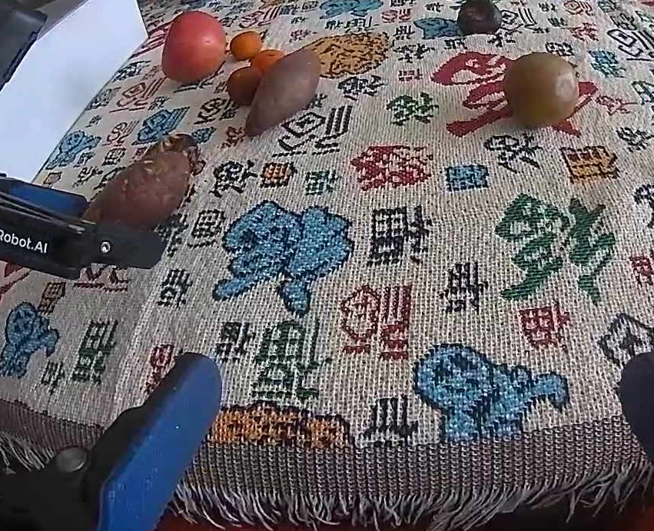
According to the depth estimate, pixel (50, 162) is 38.0 centimeters from the camera.
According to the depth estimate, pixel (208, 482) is 18.1 centimeters from the camera.
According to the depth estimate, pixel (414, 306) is 20.5 centimeters from the camera.
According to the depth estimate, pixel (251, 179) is 28.7 centimeters from the camera.
